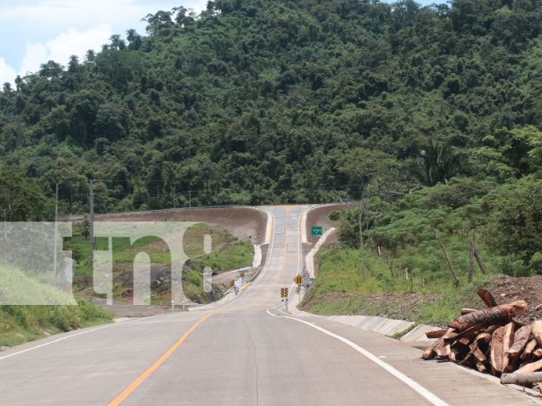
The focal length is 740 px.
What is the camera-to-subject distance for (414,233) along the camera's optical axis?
5306cm

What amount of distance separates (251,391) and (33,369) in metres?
6.07

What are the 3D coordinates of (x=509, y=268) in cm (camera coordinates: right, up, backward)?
(1060, -291, -3297)

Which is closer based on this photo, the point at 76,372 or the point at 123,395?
the point at 123,395

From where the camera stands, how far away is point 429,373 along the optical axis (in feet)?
36.1

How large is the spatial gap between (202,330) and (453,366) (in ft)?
41.2

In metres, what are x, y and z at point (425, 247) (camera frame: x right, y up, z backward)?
(9.72, -2.80, -46.67)

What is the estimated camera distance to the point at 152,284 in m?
69.9

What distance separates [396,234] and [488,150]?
2214 centimetres

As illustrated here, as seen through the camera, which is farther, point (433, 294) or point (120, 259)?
point (120, 259)

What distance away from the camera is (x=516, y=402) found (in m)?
8.47

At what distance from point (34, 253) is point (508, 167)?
4154 centimetres

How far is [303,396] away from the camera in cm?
949

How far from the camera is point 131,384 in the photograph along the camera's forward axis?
11.2 meters

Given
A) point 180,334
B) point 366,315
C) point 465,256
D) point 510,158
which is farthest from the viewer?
point 510,158

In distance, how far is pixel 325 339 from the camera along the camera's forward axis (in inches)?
698

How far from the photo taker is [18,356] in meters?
17.8

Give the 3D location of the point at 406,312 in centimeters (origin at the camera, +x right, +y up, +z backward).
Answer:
(381, -309, -2092)

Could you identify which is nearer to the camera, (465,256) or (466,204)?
(465,256)

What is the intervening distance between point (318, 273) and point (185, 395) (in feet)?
165

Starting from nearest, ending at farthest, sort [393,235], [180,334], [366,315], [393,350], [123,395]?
1. [123,395]
2. [393,350]
3. [180,334]
4. [366,315]
5. [393,235]

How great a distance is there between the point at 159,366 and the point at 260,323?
1368 centimetres

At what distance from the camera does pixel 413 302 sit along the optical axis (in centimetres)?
2209
